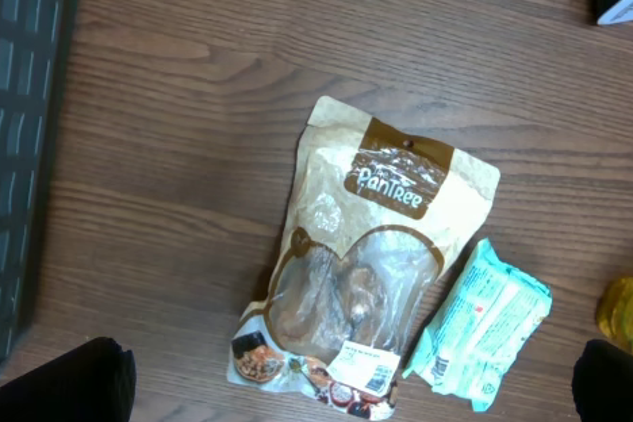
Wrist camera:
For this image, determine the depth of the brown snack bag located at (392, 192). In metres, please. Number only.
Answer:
0.34
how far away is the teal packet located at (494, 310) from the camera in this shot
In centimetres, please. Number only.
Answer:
34
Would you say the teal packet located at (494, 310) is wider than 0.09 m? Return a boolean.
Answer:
false
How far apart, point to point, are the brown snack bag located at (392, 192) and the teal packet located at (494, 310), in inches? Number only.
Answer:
5
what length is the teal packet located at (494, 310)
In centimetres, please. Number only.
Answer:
12
